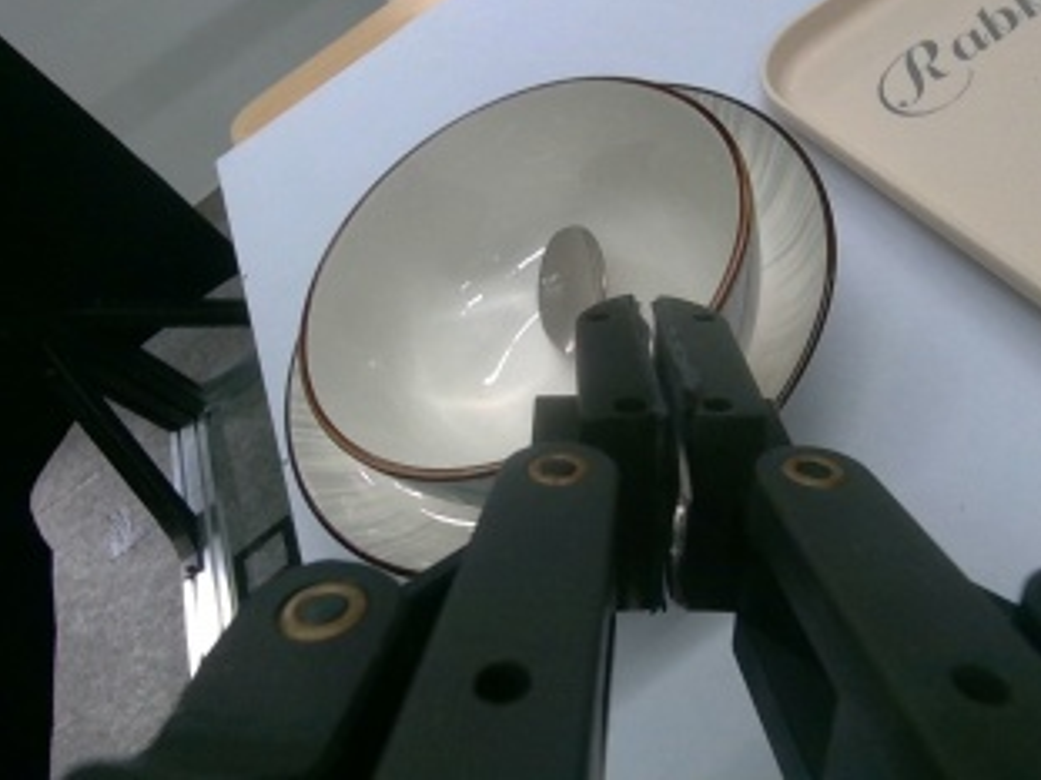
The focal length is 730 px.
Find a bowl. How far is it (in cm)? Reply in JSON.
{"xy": [594, 152], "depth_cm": 20.1}
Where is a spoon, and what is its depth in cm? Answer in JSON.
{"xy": [574, 266], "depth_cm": 20.5}
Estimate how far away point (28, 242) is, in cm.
114.9
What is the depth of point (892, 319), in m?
0.208
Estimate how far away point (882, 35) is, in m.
0.268
